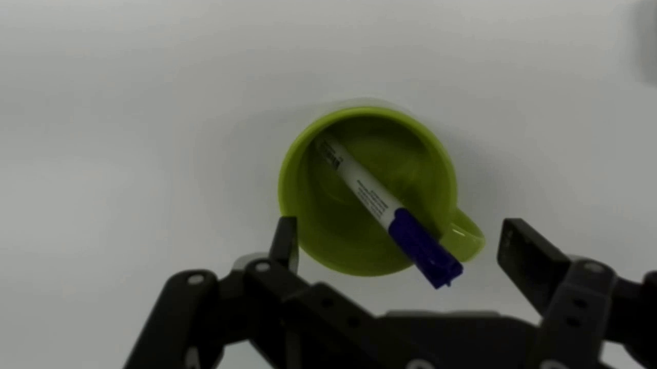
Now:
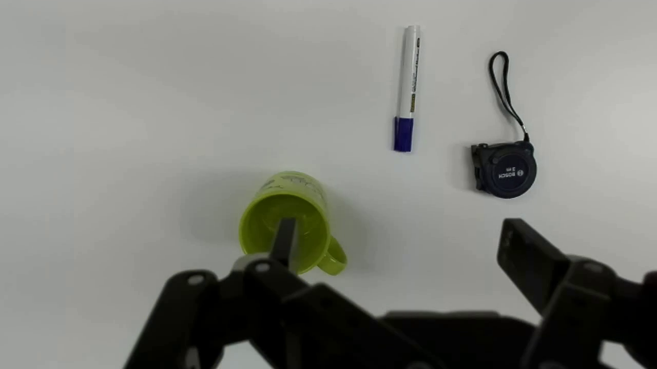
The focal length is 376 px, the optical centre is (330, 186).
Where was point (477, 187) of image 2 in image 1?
out of view
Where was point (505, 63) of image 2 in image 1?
out of view
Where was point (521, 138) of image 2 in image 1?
out of view
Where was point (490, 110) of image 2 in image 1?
out of view
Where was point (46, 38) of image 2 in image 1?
out of view
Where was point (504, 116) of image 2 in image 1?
out of view
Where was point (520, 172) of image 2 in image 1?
out of view
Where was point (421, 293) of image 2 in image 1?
hidden
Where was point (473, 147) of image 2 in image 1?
out of view
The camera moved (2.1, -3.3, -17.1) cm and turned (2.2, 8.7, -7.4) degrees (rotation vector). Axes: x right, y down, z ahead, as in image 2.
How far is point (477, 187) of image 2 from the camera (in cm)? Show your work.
Match in image 1: out of view, so can't triangulate
Estimated depth ~ 42.5 cm
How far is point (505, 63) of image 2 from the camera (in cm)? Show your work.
Match in image 1: out of view, so can't triangulate
Estimated depth ~ 40.7 cm
